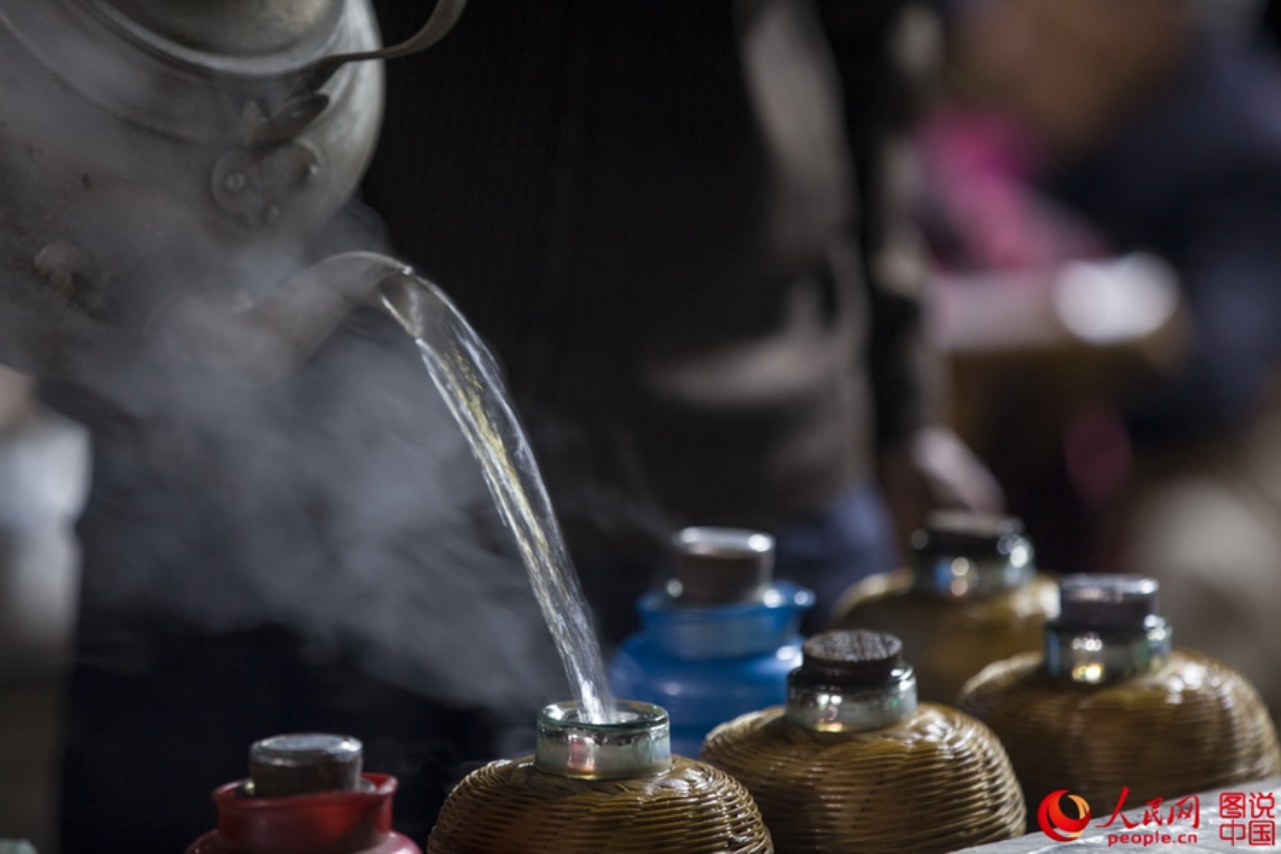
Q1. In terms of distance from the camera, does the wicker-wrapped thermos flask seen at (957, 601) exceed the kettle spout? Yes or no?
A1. Yes.

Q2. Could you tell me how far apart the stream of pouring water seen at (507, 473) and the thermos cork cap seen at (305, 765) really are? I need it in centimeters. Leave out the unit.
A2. 16.7

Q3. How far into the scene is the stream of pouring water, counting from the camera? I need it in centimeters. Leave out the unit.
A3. 96.2

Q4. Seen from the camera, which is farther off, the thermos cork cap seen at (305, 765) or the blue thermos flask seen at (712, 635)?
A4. blue thermos flask

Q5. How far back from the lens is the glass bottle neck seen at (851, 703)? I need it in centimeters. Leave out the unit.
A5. 94.1

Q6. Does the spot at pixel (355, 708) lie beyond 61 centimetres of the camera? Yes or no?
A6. Yes.

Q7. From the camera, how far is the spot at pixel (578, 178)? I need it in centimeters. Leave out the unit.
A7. 139.6

